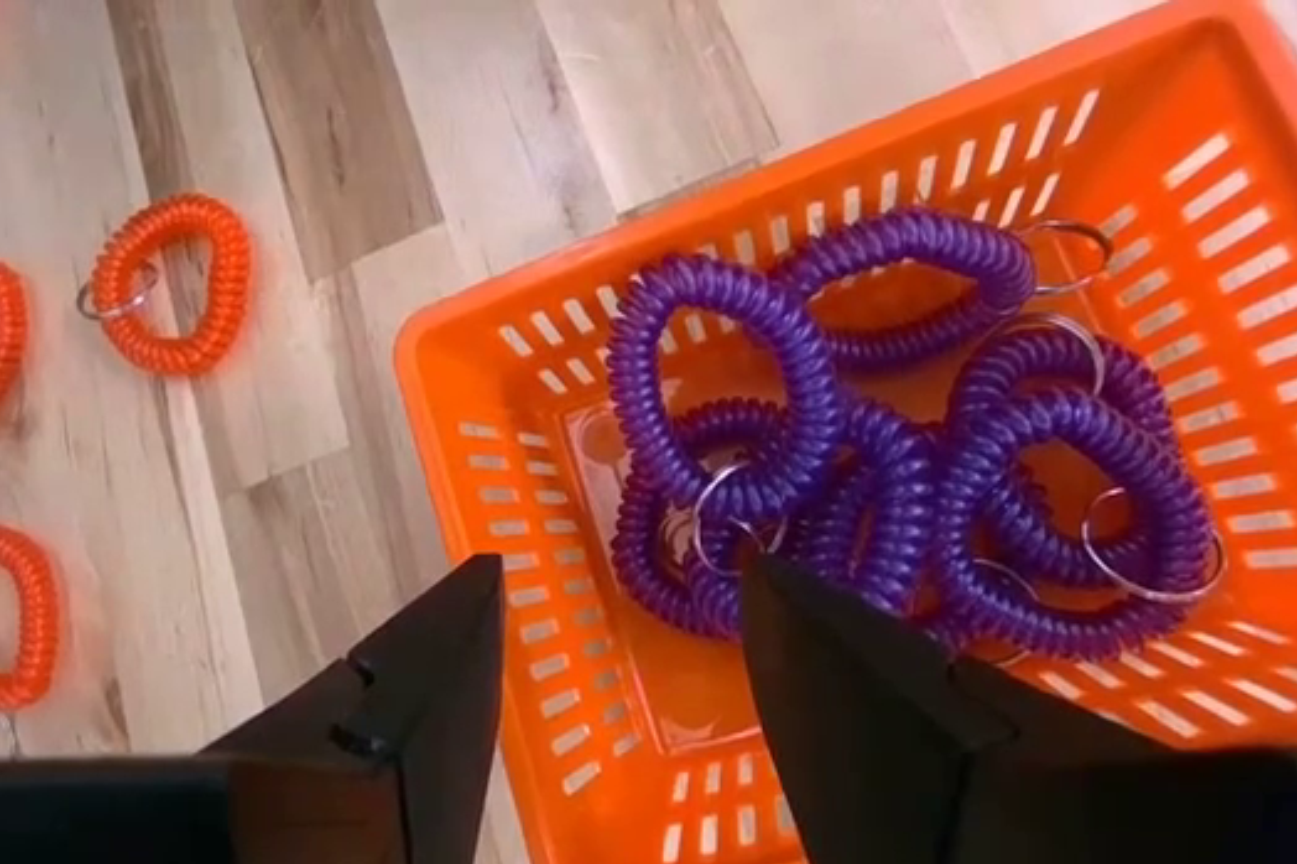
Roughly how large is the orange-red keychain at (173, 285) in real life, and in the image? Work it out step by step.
Physical size ~ 5.2 cm
Opposite edges: (132, 359), (220, 204)
Size in pixels = sqrt((220 - 132)**2 + (359 - 204)**2) = 178 px
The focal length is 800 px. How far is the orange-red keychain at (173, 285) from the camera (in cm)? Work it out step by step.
Depth = focal length * physical size / size in pixels = 800 * 5.2 / 178 = 23.4 cm
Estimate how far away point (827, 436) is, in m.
0.15
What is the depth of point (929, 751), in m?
0.06
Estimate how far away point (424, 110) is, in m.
0.23
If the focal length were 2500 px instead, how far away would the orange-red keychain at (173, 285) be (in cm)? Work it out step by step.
Depth = focal length * physical size / size in pixels = 2500 * 5.2 / 178 = 73.0 cm
